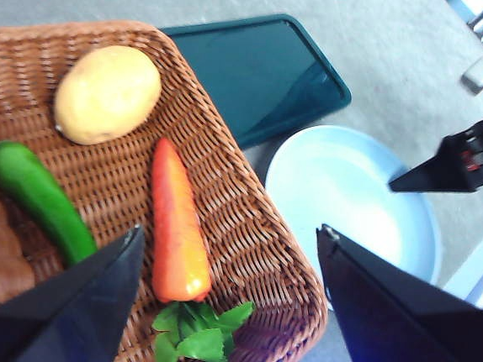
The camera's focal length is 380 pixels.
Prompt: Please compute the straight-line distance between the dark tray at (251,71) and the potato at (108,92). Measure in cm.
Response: 22.3

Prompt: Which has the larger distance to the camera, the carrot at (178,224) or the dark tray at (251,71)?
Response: dark tray

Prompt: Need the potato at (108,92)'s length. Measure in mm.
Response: 90

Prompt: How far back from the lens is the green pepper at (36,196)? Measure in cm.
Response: 25.0

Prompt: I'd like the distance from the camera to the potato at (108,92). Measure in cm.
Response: 27.8

